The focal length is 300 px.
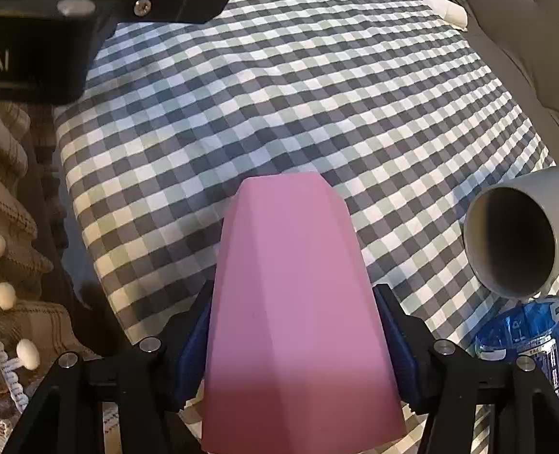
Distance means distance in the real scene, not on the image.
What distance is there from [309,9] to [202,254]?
217 millimetres

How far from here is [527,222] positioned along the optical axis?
0.17 meters

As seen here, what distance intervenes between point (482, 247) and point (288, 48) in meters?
0.20

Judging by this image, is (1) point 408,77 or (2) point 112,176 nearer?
(2) point 112,176

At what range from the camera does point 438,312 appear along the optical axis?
0.506ft

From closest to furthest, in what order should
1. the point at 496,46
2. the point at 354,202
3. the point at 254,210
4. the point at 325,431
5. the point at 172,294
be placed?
the point at 325,431, the point at 254,210, the point at 172,294, the point at 354,202, the point at 496,46

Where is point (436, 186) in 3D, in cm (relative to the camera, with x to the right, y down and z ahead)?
(10.4, -2.6, 17.7)

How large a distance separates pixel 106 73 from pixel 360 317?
0.686 feet

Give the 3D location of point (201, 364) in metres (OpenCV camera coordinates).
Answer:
(-0.025, 0.044, 0.085)

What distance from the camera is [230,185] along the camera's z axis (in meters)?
0.15

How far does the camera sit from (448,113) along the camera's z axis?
0.20m

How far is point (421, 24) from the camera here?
0.23 metres

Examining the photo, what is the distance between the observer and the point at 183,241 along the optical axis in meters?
0.14

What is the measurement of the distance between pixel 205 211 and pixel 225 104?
67 mm

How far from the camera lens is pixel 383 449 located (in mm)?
127

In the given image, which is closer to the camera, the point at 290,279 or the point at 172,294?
the point at 290,279

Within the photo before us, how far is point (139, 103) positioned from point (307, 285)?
152 millimetres

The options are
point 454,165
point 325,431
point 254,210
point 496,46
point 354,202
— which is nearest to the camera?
point 325,431

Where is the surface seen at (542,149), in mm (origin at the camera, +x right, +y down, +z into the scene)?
(279, -79, 216)

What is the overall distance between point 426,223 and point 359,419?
136 millimetres

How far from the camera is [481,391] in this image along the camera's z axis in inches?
2.27

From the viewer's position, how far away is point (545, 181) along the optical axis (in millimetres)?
124

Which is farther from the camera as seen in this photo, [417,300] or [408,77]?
[408,77]
